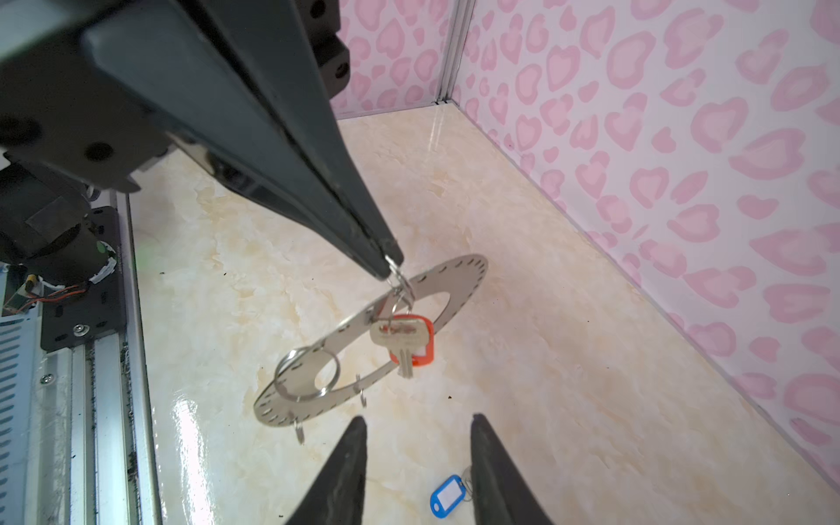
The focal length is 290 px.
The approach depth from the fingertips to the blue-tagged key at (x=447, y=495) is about 11.1 cm.
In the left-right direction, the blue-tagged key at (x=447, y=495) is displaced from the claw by 3.3 cm right.
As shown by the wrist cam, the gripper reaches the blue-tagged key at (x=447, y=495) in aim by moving down.
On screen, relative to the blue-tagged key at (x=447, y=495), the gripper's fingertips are higher.
